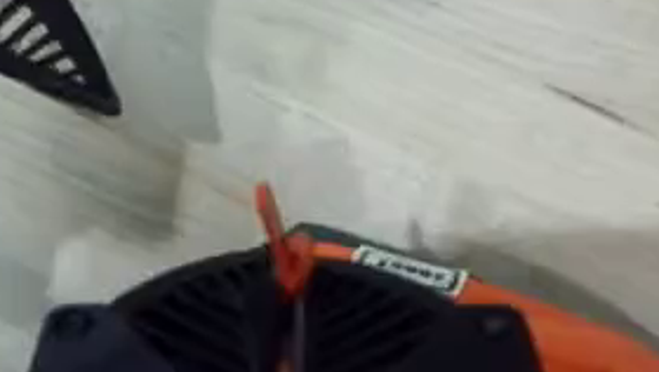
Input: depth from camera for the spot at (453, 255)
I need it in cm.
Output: 32.6
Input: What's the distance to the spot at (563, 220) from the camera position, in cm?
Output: 32.0
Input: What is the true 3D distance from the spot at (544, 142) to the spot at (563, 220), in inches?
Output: 1.2
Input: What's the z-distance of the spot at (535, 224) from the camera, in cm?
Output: 32.2
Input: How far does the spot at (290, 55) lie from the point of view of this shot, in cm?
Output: 34.5
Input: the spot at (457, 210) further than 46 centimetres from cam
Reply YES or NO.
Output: NO.
